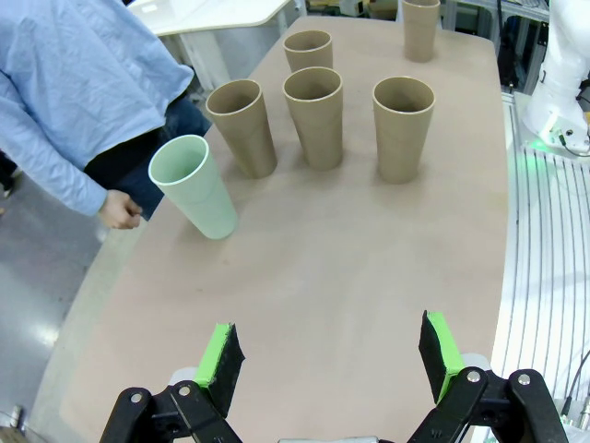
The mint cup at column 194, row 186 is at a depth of 41.2 cm.
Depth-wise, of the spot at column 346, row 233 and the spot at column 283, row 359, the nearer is the spot at column 283, row 359.
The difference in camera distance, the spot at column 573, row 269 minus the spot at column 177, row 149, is 7.7 cm.
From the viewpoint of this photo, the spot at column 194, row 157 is 46.1 cm away.
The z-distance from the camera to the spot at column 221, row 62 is 205.8 cm.
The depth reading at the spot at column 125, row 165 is 73.3 cm.
